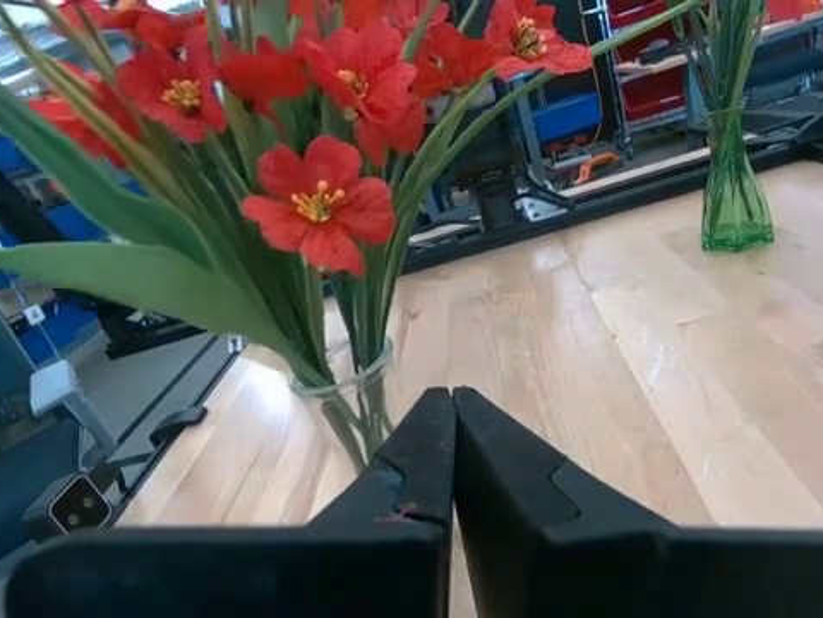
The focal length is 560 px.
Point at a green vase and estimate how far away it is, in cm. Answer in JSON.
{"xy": [736, 222], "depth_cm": 50.5}
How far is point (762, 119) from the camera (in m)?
2.063
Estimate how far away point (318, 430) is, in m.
0.469
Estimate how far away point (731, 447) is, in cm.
30.7
